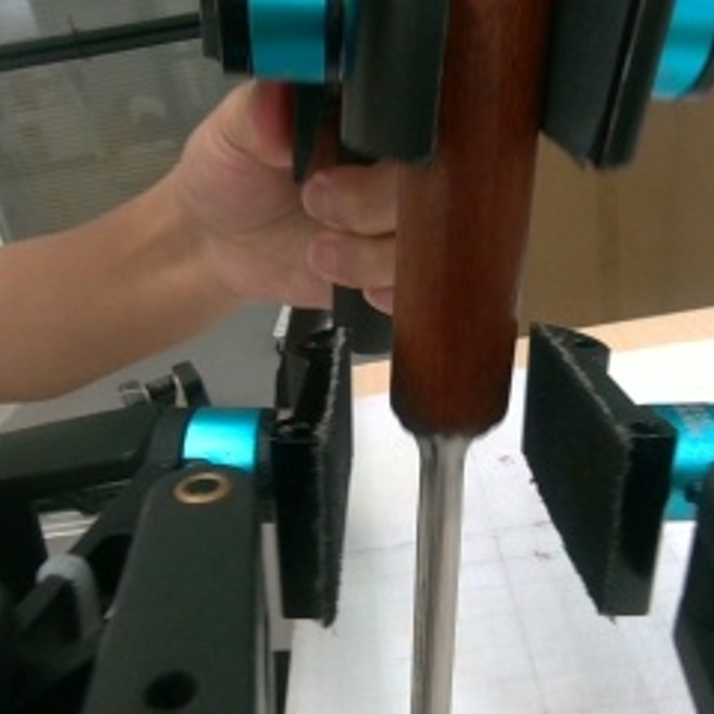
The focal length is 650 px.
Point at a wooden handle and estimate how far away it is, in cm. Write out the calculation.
Position in the image: (468, 191)
Endpoints: (400, 208), (527, 221)
Size in the image = √((527 − 400)² + (221 − 208)²) = 128 px
Physical size ≈ 1.6 cm
Distance from the camera = focal length × physical size / size in the image = 650 × 1.6 / 128 = 8.1 cm
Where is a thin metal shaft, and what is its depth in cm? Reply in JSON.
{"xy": [441, 450], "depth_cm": 9.2}
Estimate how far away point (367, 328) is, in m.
0.192
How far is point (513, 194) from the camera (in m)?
0.081
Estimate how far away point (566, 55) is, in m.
0.075
